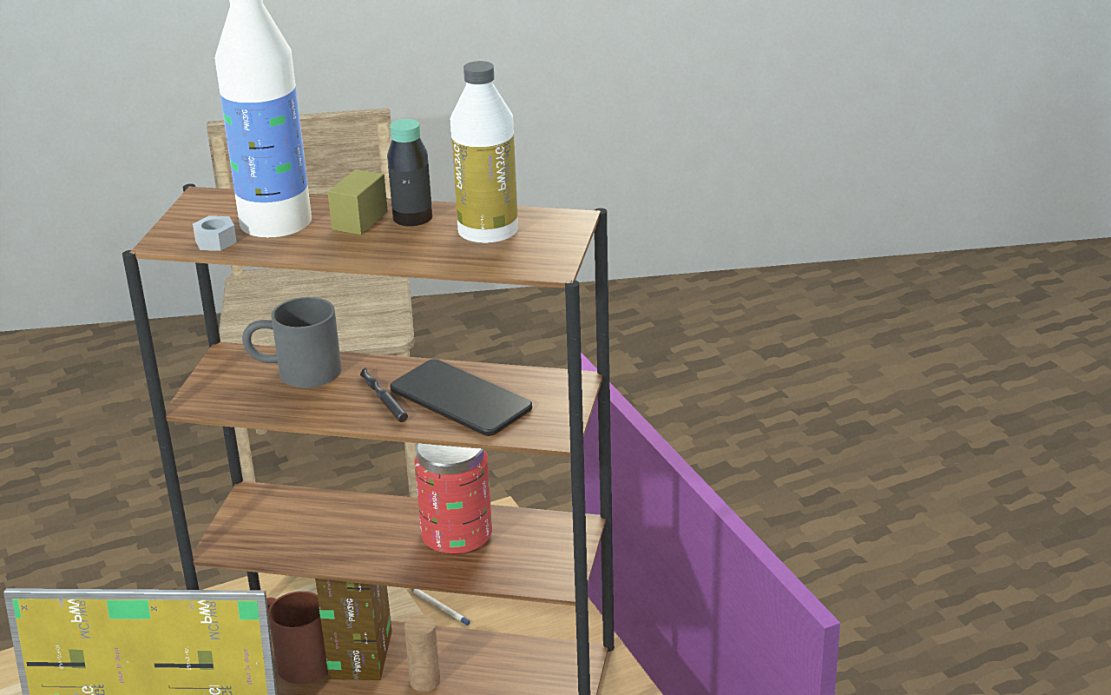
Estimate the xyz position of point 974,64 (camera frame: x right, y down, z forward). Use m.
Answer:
(1.181, -0.797, 4.543)

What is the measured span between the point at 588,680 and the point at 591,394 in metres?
0.333

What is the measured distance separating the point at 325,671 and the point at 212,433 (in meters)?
2.234

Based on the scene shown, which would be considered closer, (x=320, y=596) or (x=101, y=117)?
(x=320, y=596)

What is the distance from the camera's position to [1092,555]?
359.5 centimetres

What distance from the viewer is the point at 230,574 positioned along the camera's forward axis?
11.921 feet

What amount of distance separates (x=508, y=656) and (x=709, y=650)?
0.257 meters

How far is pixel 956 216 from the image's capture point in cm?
478.9

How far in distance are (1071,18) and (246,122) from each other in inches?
135.96

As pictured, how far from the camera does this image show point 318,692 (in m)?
1.959

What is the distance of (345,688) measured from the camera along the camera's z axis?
1.964 meters

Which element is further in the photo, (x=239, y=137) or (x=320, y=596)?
(x=320, y=596)

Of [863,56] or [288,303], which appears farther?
[863,56]

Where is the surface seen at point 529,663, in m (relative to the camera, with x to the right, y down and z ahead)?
(-0.033, 0.390, 1.992)

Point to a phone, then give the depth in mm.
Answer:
(461, 397), 1758 mm

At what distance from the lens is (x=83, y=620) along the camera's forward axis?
1.856m

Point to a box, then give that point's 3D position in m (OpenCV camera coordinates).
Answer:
(354, 628), at (-0.241, 0.337, 1.932)

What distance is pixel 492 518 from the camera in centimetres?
191.6

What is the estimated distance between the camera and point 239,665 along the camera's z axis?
186.8cm
